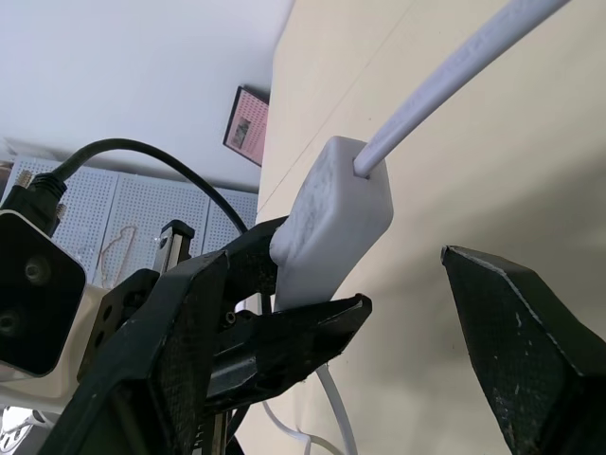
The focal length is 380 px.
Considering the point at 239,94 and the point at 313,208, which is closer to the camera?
the point at 313,208

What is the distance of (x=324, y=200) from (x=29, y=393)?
0.12m

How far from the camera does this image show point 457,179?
0.18 m

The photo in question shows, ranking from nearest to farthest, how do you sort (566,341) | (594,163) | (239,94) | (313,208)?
(566,341) → (313,208) → (594,163) → (239,94)

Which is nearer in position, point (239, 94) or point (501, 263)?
point (501, 263)

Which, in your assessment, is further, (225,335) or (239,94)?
(239,94)

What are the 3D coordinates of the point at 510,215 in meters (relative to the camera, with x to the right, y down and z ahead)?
(0.084, -0.005, 0.146)

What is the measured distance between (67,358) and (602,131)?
196mm

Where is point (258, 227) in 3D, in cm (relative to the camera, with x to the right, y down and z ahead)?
(-1.3, 0.0, 12.7)

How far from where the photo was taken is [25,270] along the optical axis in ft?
0.40

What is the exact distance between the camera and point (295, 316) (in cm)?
11.1

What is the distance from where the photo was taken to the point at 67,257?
13.6 centimetres

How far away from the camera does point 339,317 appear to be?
11.0cm

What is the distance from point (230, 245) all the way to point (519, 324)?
0.295 feet

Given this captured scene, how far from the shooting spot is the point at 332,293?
110 mm

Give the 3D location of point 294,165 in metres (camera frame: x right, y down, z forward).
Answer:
(-0.005, -0.081, 0.487)

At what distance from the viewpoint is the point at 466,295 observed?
8.9 centimetres

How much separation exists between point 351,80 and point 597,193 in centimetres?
26.2

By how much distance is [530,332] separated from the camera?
0.215ft

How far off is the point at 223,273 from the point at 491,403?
6.8cm

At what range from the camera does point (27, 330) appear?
11.6cm

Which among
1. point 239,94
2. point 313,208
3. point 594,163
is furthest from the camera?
point 239,94

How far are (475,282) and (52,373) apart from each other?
136 mm
